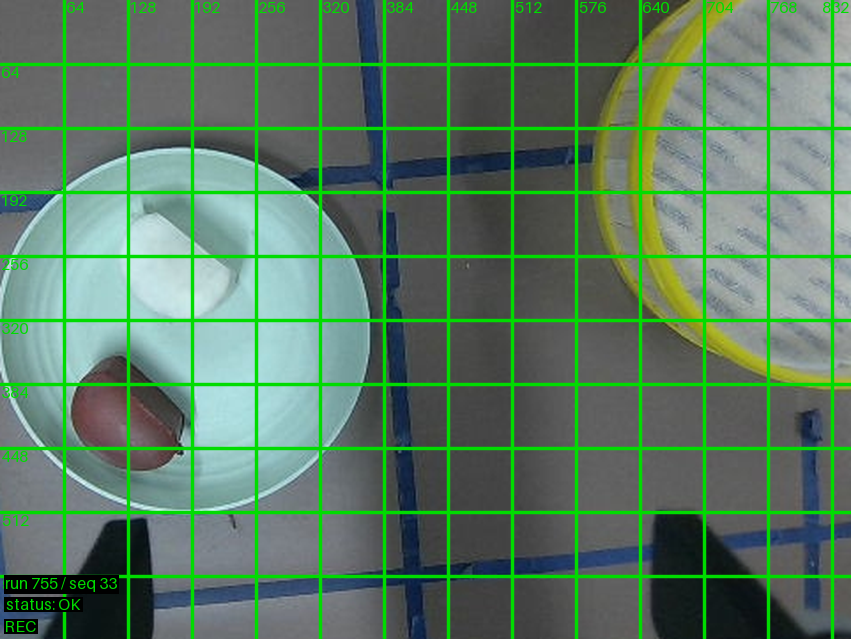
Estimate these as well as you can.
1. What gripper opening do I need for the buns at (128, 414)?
I'd say 65 millimetres.
